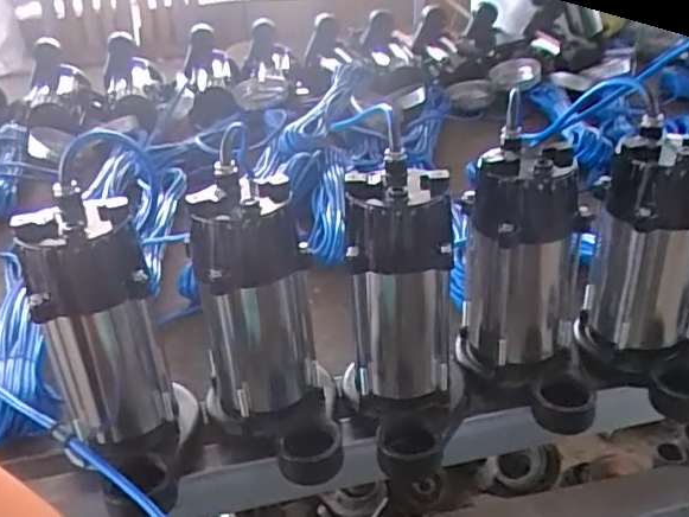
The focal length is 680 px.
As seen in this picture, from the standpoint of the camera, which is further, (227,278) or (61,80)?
(61,80)

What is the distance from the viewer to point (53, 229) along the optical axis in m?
0.52

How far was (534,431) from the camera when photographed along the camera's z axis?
0.65m

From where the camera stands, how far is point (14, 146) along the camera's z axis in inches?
44.29

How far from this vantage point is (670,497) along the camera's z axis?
548 mm

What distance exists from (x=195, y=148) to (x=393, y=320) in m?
0.64

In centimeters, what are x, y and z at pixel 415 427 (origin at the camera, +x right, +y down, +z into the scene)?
(6.3, 15.0, 60.0)

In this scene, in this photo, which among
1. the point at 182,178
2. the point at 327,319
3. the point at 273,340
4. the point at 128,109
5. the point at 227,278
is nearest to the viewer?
the point at 227,278

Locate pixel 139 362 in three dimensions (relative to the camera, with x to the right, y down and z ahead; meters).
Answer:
(-0.170, 0.086, 0.563)

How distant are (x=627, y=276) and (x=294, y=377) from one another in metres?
0.33

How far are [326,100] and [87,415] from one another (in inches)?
27.91

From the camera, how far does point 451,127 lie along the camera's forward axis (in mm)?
1200

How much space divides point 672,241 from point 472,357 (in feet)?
0.71

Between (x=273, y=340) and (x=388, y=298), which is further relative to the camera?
(x=273, y=340)

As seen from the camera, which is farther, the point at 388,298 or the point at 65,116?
the point at 65,116

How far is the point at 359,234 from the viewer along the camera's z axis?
21.53 inches

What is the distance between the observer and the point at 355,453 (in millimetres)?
615

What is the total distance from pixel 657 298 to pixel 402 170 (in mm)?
275

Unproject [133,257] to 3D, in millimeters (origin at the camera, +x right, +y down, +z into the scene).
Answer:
(-160, 0, 515)

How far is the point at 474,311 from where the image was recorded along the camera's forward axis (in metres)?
0.66

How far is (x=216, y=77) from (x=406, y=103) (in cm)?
37.1

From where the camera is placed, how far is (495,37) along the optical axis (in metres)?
1.48

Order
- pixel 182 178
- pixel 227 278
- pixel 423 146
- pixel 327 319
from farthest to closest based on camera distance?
pixel 423 146, pixel 182 178, pixel 327 319, pixel 227 278
